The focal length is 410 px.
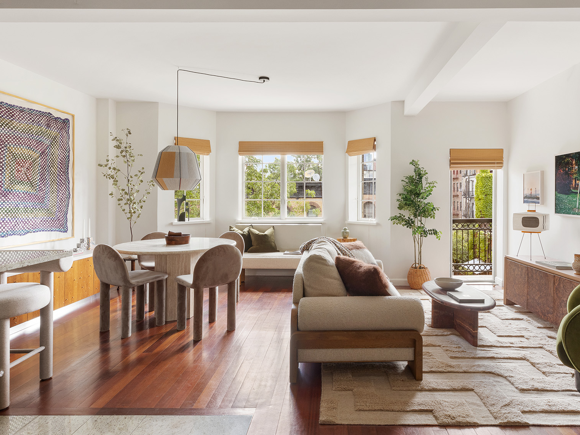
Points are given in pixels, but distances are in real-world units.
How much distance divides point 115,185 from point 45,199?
3.60ft

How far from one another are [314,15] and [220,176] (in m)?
4.44

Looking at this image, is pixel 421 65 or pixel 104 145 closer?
pixel 421 65

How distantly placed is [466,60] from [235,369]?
299 centimetres

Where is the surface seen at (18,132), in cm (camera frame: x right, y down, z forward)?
(-272, -87, 439)

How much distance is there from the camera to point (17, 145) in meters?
4.37

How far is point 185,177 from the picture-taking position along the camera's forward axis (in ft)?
13.1

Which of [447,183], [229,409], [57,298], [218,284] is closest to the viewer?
[229,409]

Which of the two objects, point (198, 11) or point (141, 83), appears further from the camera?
point (141, 83)

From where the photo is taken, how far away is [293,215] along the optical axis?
6736mm

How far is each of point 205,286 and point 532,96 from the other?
4.36 metres

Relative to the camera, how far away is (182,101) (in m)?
5.96

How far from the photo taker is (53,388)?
2825mm

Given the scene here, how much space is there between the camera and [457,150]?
5.57 meters

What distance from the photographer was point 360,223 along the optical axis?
6169 mm

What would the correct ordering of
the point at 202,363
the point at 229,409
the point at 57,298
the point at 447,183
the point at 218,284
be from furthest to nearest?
1. the point at 447,183
2. the point at 57,298
3. the point at 218,284
4. the point at 202,363
5. the point at 229,409

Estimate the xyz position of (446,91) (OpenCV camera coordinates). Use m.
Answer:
(2.01, -1.62, 5.03)

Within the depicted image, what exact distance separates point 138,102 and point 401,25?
4227 millimetres

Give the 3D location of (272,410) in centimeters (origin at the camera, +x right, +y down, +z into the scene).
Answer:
(-9, 111, 242)

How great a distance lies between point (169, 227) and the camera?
6.26 meters

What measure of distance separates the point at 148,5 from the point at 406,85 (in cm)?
324

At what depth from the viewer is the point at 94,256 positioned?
3807mm

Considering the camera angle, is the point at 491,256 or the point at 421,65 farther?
the point at 491,256
